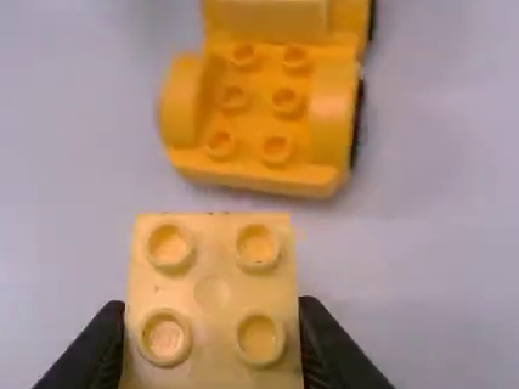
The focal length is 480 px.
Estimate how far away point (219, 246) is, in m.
0.089
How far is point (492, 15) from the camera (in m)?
0.159
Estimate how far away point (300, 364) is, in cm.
7.9
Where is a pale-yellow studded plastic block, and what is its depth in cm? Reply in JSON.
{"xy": [210, 359], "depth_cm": 8.0}
